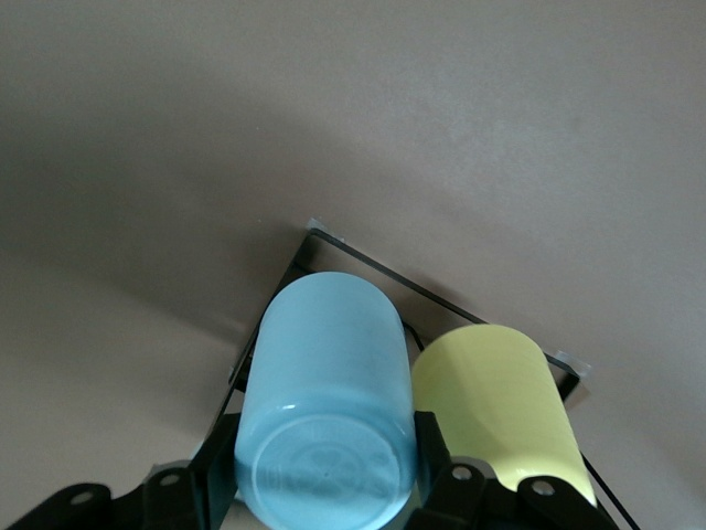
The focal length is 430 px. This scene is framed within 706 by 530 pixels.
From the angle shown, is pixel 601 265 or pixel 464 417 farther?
pixel 601 265

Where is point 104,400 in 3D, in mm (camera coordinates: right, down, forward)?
(-192, 99, 323)

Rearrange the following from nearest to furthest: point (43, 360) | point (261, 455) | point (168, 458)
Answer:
point (261, 455), point (43, 360), point (168, 458)

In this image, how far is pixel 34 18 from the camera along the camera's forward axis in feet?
0.801

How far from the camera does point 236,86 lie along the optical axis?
0.846 ft

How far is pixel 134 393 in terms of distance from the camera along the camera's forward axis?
1.058 ft

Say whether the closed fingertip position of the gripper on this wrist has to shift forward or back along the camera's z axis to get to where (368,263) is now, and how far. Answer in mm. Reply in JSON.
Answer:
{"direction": "forward", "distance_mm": 129}

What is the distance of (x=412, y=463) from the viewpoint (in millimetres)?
134

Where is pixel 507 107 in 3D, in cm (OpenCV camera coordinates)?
(9.5, -10.1, 26.6)

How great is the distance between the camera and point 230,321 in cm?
30.6

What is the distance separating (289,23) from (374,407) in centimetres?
22.4

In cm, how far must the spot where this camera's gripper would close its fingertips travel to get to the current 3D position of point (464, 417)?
6.0

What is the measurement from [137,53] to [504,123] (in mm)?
227

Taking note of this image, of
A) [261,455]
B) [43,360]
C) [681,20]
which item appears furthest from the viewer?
[43,360]

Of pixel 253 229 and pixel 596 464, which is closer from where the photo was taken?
pixel 253 229

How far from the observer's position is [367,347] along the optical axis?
6.08 inches

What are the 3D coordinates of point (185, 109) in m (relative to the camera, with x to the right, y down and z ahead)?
(-0.105, -0.098, 0.261)

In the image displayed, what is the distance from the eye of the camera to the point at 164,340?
0.309m

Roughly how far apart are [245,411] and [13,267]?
253 mm

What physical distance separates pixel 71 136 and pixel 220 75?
0.334ft

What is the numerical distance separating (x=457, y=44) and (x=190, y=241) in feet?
0.688

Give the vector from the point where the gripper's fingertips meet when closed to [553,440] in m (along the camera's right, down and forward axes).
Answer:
(0.091, 0.007, 0.009)

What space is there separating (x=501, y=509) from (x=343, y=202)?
0.689ft

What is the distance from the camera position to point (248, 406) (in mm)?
139

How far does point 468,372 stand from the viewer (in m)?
0.202

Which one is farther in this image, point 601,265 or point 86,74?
point 601,265

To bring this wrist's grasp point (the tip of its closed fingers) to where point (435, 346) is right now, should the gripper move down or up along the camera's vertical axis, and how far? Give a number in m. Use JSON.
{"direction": "up", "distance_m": 0.022}
